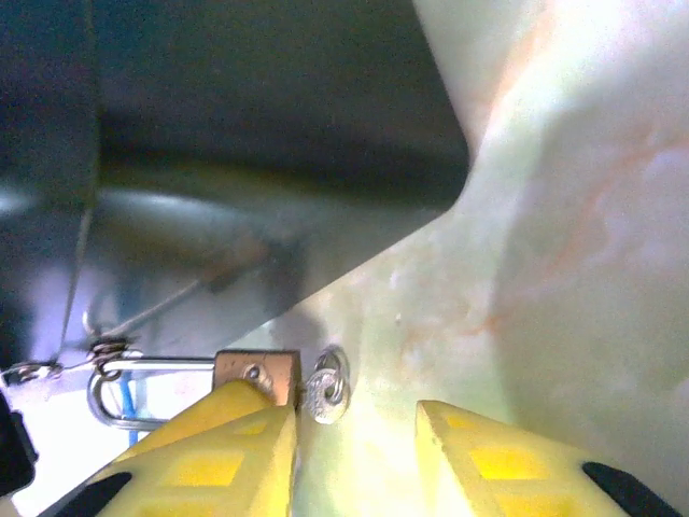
**Question:** How far from the camera would you say the spot at 324,313 is (cm)? Number only.
**Answer:** 14

**Question:** Work out how far the spot at 254,109 is from the camera's viewpoint. [cm] Number only.
**Answer:** 6

**Question:** What distance separates the spot at 537,333 from the spot at 289,386 (cm)? Number only.
**Answer:** 8

**Question:** Check which of the spot at 537,333 and the spot at 289,386 is farther from the camera.
**Answer:** spot at 289,386

**Question:** From this vantage point, how far off is the spot at 484,126 (cm)? Number only.
**Answer:** 9

**Question:** For this image, determine the depth of the spot at 474,217. [cm] Number only.
**Answer:** 9

